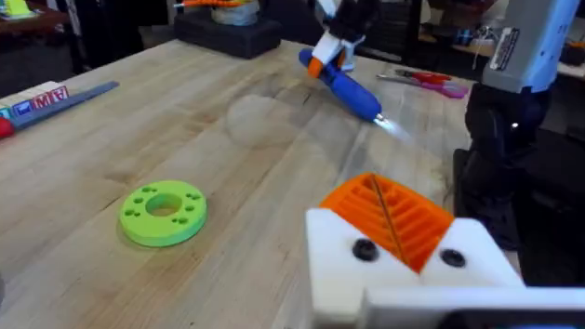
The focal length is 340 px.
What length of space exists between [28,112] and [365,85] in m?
0.622

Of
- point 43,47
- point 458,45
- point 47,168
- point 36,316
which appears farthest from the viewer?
point 43,47

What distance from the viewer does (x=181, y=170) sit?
1.471 ft

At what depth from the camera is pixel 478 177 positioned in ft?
1.450

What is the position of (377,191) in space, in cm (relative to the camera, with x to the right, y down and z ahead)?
(3.8, 1.2, 15.2)

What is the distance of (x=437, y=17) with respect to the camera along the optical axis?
1.888 meters

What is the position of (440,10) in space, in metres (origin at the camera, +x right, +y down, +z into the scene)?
(0.813, -0.846, 1.873)

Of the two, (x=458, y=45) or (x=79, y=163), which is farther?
(x=458, y=45)

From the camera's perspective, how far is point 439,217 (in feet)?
0.447

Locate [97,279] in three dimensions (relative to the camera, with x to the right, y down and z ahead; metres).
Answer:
(-0.179, 0.105, 0.309)

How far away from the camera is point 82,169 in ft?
1.409

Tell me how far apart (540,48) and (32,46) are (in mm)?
3553

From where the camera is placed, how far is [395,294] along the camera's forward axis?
82 millimetres

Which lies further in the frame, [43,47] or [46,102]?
[43,47]

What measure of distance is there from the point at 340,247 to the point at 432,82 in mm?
777

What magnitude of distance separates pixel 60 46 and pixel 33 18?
205.6cm

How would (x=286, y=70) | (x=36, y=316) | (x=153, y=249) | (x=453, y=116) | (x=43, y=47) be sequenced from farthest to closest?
(x=43, y=47) > (x=286, y=70) > (x=453, y=116) > (x=153, y=249) > (x=36, y=316)

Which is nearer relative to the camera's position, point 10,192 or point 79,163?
point 10,192

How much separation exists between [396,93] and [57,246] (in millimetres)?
660

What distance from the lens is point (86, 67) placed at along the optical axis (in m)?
2.461

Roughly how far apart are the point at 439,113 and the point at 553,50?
31.5 cm

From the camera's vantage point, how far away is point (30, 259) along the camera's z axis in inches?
12.52

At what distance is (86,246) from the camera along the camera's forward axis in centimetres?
33.6
